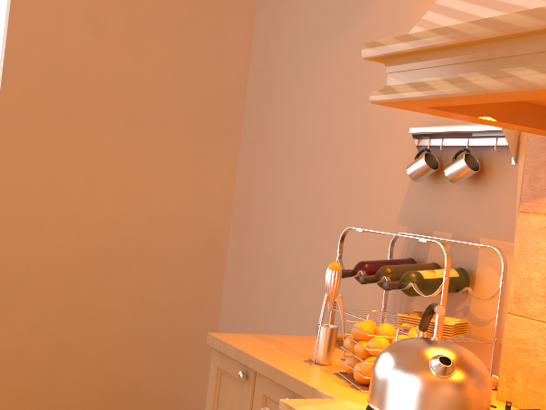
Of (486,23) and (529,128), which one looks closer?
(486,23)

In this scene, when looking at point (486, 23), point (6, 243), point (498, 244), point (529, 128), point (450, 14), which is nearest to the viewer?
point (486, 23)

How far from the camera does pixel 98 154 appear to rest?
351cm

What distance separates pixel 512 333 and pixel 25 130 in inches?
86.4

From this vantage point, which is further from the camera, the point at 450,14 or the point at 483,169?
the point at 483,169

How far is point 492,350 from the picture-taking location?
230 cm

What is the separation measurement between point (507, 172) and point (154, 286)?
1.88 meters

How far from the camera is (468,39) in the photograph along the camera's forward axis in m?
1.47

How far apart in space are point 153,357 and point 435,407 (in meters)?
2.34

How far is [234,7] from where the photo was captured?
3780mm

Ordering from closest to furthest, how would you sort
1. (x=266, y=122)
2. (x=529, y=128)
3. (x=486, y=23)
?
1. (x=486, y=23)
2. (x=529, y=128)
3. (x=266, y=122)

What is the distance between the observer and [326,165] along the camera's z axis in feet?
10.3

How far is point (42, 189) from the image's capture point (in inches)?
134

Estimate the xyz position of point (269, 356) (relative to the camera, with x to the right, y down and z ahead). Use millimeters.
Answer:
(-10, 422, 2252)

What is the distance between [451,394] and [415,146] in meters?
1.27

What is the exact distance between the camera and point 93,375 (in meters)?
3.57

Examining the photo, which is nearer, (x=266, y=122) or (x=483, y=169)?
(x=483, y=169)

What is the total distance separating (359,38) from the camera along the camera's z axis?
3040 millimetres

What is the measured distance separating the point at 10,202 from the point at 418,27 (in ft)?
7.19

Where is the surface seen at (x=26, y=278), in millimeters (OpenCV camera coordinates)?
(-1059, 315, 3395)

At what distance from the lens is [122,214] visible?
358 centimetres

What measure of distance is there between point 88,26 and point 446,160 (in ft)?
5.72

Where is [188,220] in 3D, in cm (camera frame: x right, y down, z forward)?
(-40, 7, 374)
